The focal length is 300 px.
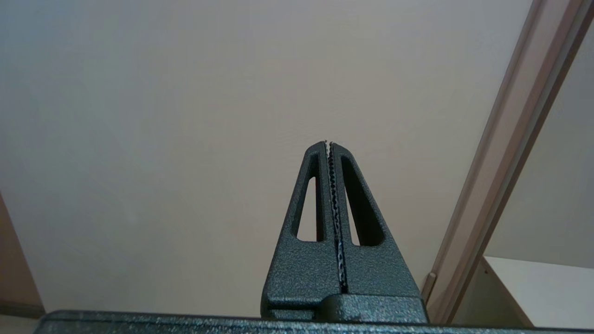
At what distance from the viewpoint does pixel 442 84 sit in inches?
19.06

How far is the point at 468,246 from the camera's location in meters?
0.594

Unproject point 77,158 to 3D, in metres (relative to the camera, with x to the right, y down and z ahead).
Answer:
(-0.431, -0.019, 0.575)

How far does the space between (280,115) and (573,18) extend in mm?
448

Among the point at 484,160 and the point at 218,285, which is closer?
the point at 484,160

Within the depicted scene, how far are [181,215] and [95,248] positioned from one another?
0.780ft

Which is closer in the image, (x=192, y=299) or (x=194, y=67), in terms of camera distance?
(x=194, y=67)

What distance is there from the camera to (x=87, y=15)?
46.7 centimetres

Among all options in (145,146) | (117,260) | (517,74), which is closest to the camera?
(517,74)

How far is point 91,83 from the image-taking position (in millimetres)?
513

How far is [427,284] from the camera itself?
0.658m

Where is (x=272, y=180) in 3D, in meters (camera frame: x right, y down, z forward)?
(-0.051, 0.024, 0.575)

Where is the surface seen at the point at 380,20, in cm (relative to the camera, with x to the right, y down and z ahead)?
(12.4, -22.4, 45.0)

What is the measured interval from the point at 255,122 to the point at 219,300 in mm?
462

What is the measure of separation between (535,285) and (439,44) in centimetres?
46.2

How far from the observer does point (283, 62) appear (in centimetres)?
48.3

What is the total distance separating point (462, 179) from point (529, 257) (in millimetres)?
217

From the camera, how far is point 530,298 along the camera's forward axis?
509 mm

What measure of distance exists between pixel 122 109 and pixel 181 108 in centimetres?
10.9

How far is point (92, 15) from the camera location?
0.466 m

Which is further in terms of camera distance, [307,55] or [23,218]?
[23,218]

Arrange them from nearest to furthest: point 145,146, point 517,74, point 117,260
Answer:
point 517,74 < point 145,146 < point 117,260

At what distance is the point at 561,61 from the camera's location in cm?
43.8
